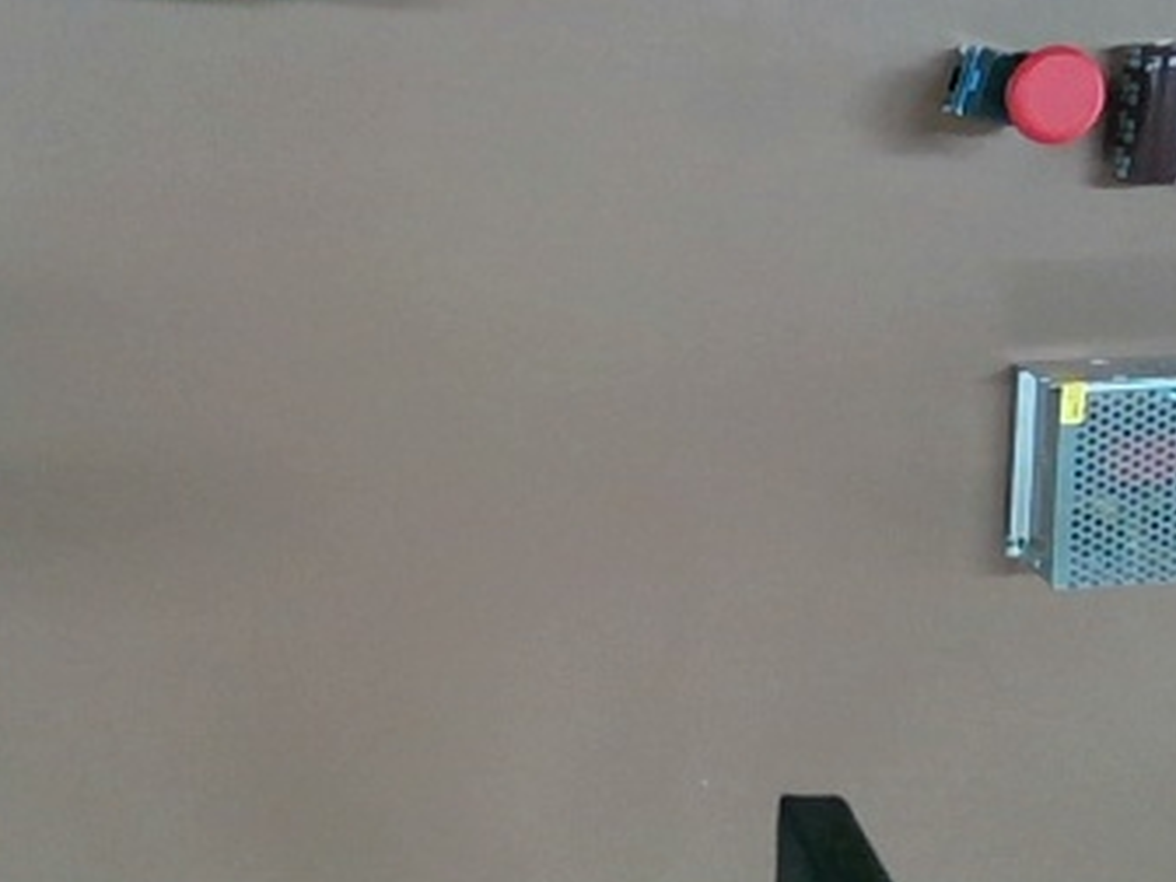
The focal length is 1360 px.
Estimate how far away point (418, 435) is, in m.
0.638
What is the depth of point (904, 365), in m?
0.638
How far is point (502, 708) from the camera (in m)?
0.671
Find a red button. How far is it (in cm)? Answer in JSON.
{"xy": [1055, 96], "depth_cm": 57.0}
